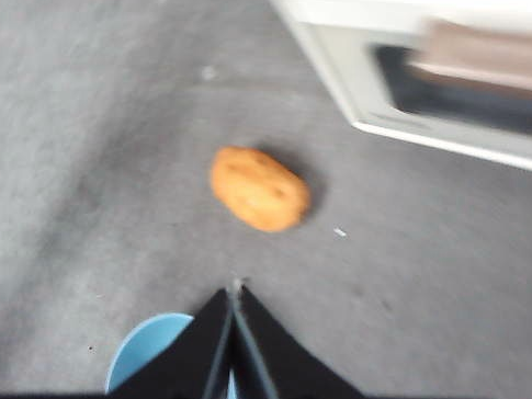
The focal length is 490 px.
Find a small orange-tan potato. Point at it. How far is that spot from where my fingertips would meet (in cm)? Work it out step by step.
Where the fingertips would meet: pixel (236, 298), depth ~ 13.4 cm
Small orange-tan potato: pixel (261, 191), depth ~ 39.9 cm
Forward = object depth - fingertip depth = 39.9 - 13.4 = 26.5 cm
Right of the fingertips ~ 2.0 cm
Down from the fingertips ~ -3.6 cm
Distance = sqrt(forward**2 + right**2 + down**2) = sqrt(26.5**2 + 2.0**2 + (-3.6)**2) = 26.8 cm
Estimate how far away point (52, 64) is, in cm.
64.4
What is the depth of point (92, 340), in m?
0.491
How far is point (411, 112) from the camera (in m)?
0.350
